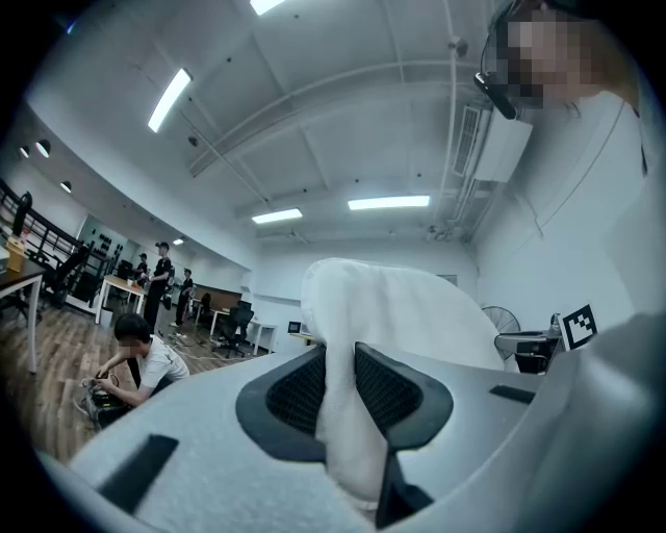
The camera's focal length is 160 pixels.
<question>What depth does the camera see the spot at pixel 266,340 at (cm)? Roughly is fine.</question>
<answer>356cm from the camera.</answer>
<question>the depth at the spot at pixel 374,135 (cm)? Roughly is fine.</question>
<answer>Looks like 178cm.</answer>
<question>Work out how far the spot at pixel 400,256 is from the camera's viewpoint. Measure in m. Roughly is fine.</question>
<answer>Roughly 3.23m from the viewpoint.</answer>
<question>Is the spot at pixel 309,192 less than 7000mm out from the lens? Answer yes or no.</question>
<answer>yes</answer>
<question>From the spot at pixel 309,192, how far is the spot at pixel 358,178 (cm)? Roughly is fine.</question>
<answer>Approximately 100cm.</answer>
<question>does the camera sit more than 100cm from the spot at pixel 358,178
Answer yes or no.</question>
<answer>yes</answer>
